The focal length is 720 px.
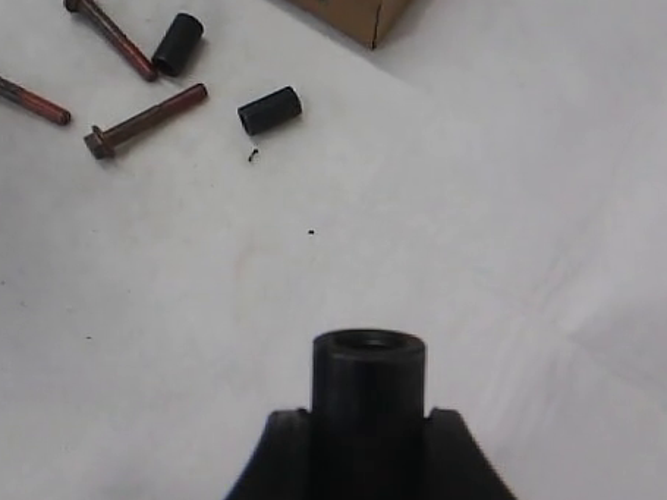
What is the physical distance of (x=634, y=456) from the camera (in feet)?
1.239

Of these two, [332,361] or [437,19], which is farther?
[437,19]

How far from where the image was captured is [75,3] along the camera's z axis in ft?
1.382

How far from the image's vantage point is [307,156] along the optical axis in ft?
1.351

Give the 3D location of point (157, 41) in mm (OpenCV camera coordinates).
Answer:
(-103, -122, 424)

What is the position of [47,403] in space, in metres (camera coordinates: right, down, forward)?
(-0.143, 0.077, 0.369)

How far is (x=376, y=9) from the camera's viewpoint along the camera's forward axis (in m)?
0.402

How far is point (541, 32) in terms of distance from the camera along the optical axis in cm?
44.1

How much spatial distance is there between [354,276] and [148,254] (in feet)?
0.366

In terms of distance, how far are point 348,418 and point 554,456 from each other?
1.000 feet

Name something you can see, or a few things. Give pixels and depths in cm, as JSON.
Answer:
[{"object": "upright black sleeve", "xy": [368, 464], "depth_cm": 10.5}]

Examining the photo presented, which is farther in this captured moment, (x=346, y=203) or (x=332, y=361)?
(x=346, y=203)

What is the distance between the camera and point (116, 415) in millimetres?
369

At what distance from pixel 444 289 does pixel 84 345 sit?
19.3cm

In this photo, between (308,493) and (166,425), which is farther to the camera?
(166,425)

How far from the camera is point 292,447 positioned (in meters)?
0.102

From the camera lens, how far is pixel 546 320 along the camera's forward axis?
39.4 cm

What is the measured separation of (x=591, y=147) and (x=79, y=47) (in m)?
0.305
